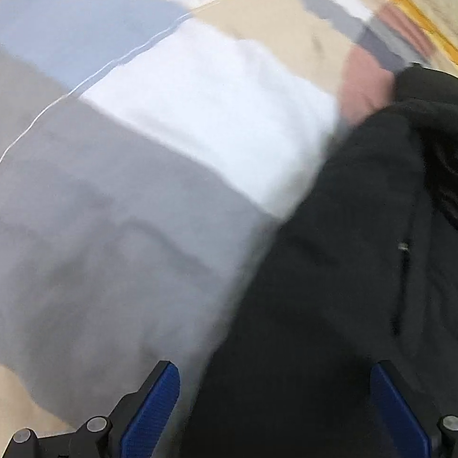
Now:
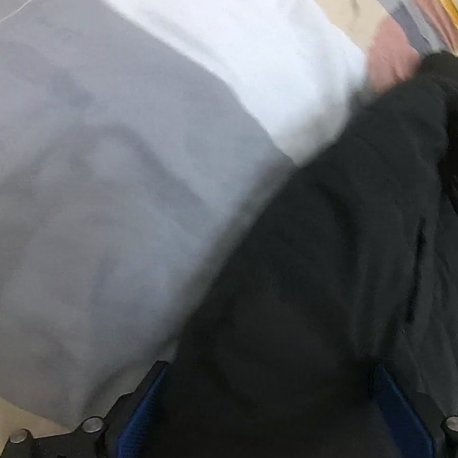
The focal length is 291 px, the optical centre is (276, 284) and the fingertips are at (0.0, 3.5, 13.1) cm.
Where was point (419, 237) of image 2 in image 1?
[404, 257]
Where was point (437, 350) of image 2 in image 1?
[434, 353]
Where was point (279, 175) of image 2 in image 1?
[270, 235]
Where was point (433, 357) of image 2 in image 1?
[431, 360]
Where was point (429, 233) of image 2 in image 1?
[415, 250]
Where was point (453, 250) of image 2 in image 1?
[450, 258]
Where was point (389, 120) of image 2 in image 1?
[345, 168]
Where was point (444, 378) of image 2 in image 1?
[446, 377]
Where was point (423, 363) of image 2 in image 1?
[420, 366]
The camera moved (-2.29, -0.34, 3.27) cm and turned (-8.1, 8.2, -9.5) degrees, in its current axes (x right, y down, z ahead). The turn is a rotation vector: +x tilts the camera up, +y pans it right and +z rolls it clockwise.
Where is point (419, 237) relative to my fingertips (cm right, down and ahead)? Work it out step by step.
Match in image 1: (404, 257)
Lens distortion: too large to triangulate
Depth by eye ≈ 14.3 cm
Right of the camera ≈ 7.8 cm
Down from the camera ≈ -2.6 cm
From the fingertips = (right, down, depth) - fingertips = (7.8, -2.6, 14.3) - (0.0, 3.5, 13.1) = (7.8, -6.1, 1.2) cm
Between the fingers? no
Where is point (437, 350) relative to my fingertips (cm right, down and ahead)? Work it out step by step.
Match in image 1: (434, 353)
Lens distortion: large, but it mostly cancels out here
Without the rotation = (434, 353) rotated by (8.1, -8.2, 9.5) degrees = (372, 328)
Shift in x = 372 - 437 = -65 px
Pixels from centre = 372 - 276 = 96 px
Depth = (focal length * move right - pixels from centre * move ahead) / shift = (291 * (-2.29) - 96 * 3.27) / (-65) = (-666.39 - 313.92) / (-65) = -980.31 / (-65) = 15.1 cm
Right of the camera ≈ 9.6 cm
Down from the camera ≈ 3.9 cm
From the fingertips = (right, down, depth) - fingertips = (9.6, 3.9, 15.1) - (0.0, 3.5, 13.1) = (9.6, 0.4, 2.0) cm
Between the fingers? no
